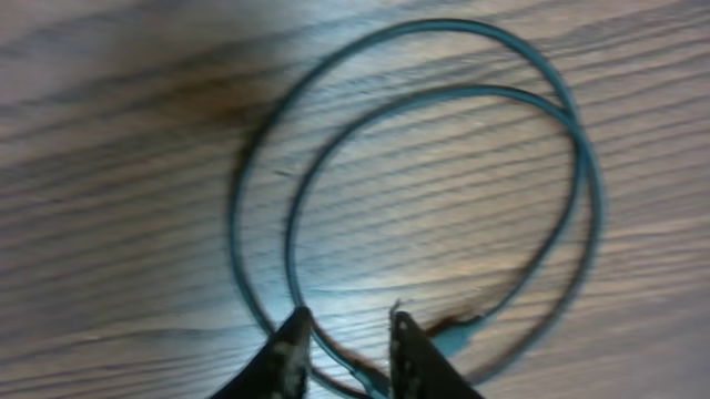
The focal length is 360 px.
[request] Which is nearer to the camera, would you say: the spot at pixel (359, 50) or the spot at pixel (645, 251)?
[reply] the spot at pixel (359, 50)
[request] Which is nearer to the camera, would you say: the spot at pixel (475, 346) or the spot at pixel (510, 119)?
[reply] the spot at pixel (510, 119)
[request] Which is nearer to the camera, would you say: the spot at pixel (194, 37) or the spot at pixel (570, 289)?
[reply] the spot at pixel (194, 37)
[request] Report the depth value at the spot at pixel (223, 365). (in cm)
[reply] 16.2 centimetres
